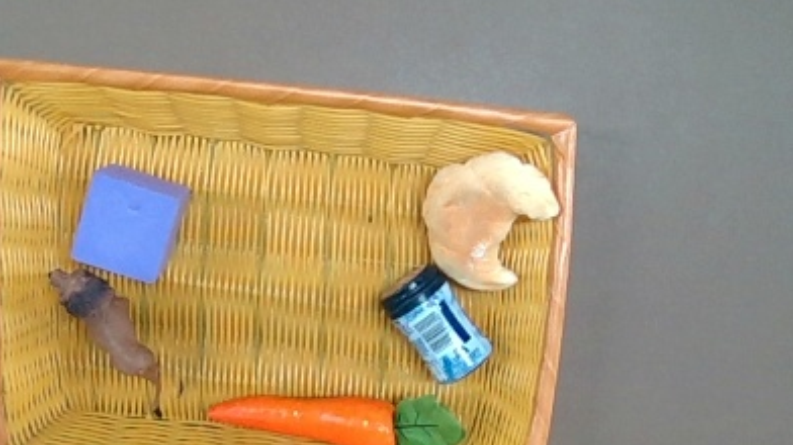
Prompt: From the camera's view, the space between the carrot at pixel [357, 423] and the purple cube at pixel [132, 211] lies on which side of the carrot, left or right?
Response: left

Prompt: Which would more easily pass through a narrow gap, the yellow tray at pixel [308, 176] or the purple cube at pixel [132, 211]?
Response: the purple cube

Prompt: Reading this photo right to left, which comes first, the carrot or the purple cube at pixel [132, 211]?
Response: the carrot

